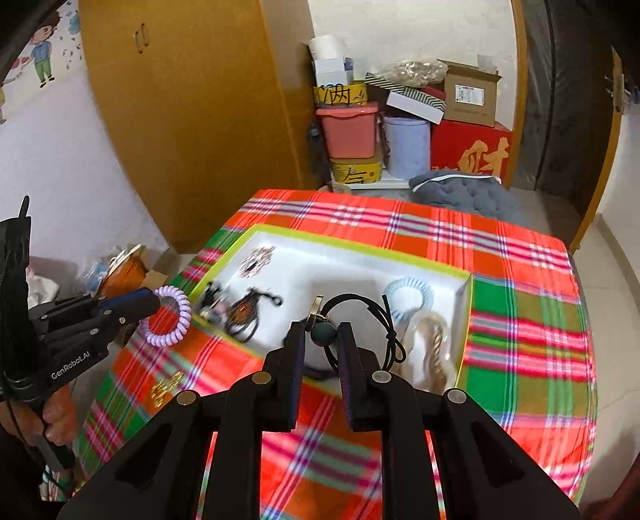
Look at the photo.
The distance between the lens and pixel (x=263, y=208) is 0.412 metres.
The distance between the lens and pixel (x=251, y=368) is 0.221 metres.
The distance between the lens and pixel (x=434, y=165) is 0.910 metres.
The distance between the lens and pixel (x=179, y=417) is 0.057 metres.
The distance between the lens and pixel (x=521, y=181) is 1.164 metres.
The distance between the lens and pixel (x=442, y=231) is 0.306 metres.
